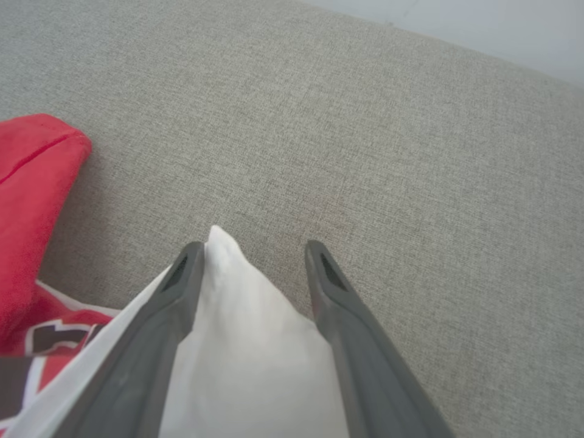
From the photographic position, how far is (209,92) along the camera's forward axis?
0.177 meters

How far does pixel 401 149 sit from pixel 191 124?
0.392ft

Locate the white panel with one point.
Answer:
(246,340)

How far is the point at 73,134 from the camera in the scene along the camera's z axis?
0.142m

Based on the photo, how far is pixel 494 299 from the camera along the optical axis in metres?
0.145

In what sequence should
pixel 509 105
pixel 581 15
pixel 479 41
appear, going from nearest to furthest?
pixel 509 105 → pixel 581 15 → pixel 479 41

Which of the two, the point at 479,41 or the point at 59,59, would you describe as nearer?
the point at 59,59

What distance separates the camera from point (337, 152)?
0.550 feet

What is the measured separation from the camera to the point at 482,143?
18.2 cm

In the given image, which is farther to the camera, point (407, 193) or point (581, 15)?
point (581, 15)

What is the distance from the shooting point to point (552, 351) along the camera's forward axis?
13.9 cm

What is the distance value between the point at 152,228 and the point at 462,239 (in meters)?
0.153

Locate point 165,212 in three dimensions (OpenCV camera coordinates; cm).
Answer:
(-6.3, -0.4, 14.5)

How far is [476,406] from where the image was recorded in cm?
12.8

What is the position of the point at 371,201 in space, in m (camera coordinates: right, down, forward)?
(0.041, -0.009, 0.158)

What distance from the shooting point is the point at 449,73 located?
0.207 metres

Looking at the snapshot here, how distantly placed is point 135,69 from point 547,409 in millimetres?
277

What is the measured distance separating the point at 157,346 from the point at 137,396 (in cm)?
1.2
